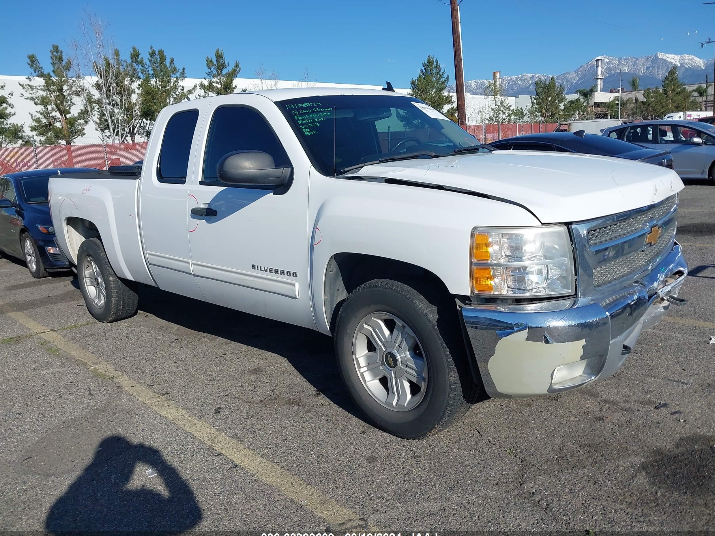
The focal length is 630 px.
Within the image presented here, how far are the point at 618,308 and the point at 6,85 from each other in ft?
122

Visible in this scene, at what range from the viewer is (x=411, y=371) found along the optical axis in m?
3.46

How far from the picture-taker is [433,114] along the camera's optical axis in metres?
5.03

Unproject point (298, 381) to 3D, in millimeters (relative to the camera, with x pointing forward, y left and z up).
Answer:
(4574, 428, -829)

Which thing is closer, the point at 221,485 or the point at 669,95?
the point at 221,485

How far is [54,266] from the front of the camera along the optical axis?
8.77 m

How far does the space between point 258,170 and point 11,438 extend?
2.30 meters

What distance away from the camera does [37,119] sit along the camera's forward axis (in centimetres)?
3105

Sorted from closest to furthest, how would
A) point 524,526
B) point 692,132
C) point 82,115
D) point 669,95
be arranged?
point 524,526 < point 692,132 < point 82,115 < point 669,95

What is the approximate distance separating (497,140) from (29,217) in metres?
7.70

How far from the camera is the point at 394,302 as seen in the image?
3.34 m

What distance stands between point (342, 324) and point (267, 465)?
34.8 inches

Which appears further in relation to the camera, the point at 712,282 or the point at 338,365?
the point at 712,282

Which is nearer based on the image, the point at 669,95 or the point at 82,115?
the point at 82,115

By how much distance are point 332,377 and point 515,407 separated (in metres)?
1.35

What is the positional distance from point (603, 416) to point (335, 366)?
198 centimetres

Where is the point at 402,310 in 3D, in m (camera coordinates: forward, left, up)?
(3.31, -0.24, -0.22)

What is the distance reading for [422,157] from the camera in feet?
13.5

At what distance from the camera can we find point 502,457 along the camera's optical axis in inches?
133

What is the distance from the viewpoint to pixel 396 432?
3566 millimetres

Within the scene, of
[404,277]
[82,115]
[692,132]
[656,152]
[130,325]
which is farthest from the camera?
[82,115]

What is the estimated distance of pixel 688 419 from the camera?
3584 millimetres

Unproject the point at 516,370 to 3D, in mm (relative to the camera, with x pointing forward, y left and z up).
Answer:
(2990, -757, -488)
